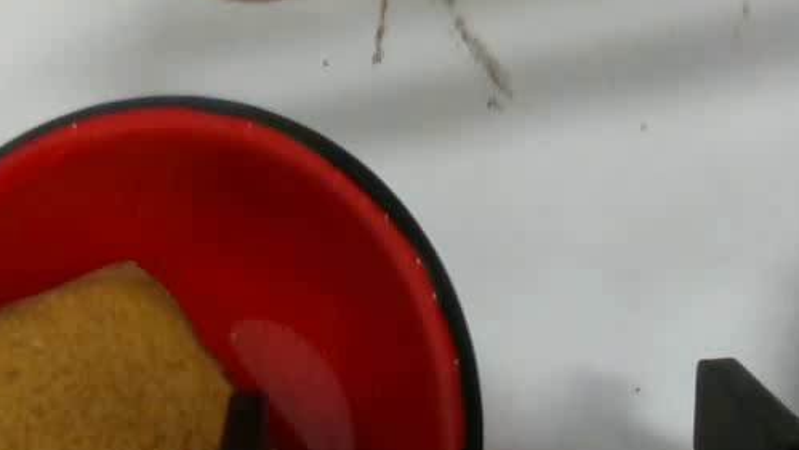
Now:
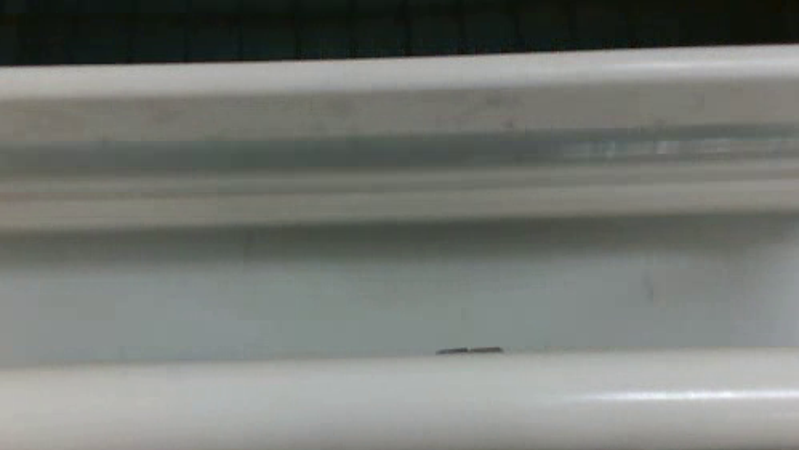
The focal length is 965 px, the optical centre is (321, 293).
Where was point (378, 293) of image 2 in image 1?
out of view
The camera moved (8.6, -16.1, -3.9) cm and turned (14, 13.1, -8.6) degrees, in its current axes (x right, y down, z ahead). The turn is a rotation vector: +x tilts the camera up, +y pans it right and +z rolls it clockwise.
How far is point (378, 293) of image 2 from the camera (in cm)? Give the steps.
In image 1: out of view, so can't triangulate
Estimated depth ≈ 40.6 cm
